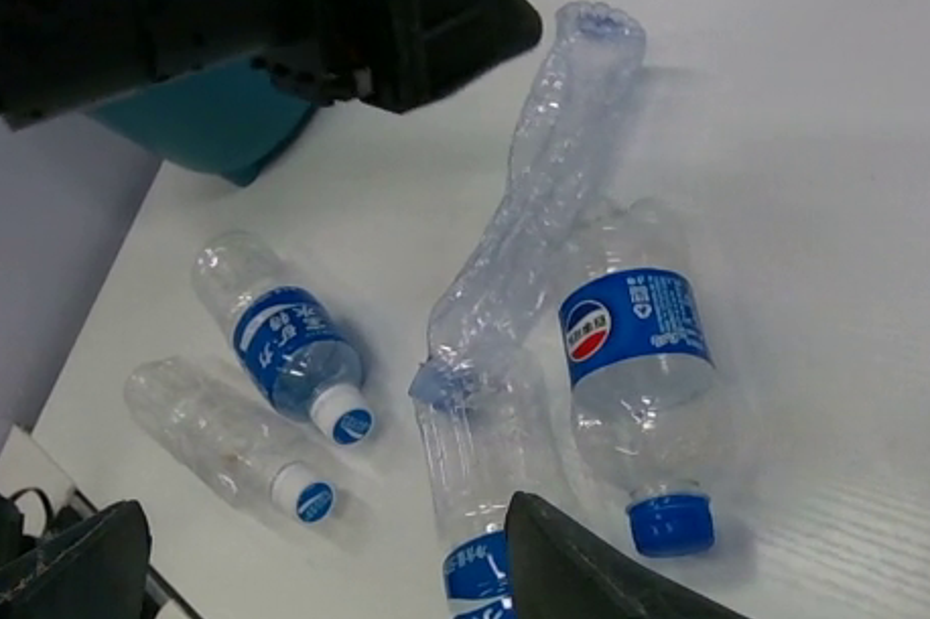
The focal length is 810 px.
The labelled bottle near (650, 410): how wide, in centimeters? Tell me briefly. To grasp the labelled bottle near (650, 410), the gripper must open about 5.5 cm.
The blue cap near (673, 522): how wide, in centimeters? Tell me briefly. To grasp the blue cap near (673, 522), the gripper must open about 2.9 cm.
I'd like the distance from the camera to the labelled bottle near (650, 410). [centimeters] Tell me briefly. The camera sees the labelled bottle near (650, 410) at a depth of 31.1 cm.
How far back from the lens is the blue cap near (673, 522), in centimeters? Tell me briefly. Along the camera's viewing axis, the blue cap near (673, 522) is 30.1 cm out.
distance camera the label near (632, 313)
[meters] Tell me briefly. Looking through the camera, the label near (632, 313) is about 0.323 m away.
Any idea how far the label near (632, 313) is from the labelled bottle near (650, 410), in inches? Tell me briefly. As the crow flies, the label near (632, 313) to the labelled bottle near (650, 410) is 1.6 in.
